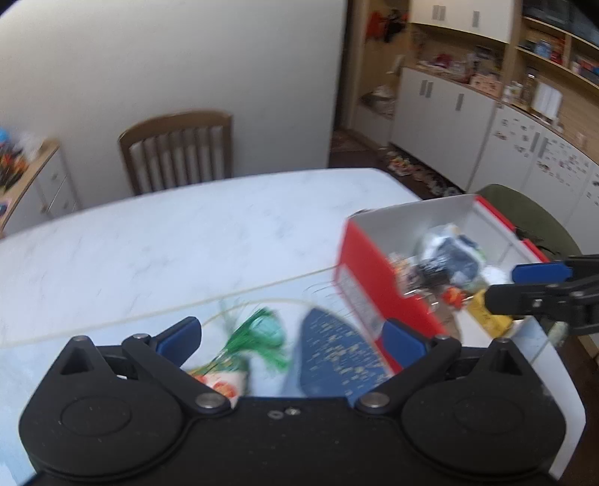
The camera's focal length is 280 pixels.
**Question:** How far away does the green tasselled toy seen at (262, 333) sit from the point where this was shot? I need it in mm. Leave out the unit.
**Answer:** 301

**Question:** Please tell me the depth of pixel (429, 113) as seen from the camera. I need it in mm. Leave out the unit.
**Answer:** 1943

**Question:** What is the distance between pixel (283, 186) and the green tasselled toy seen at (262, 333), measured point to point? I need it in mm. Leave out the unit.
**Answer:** 354

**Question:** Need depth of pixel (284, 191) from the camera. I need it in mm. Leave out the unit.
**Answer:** 553

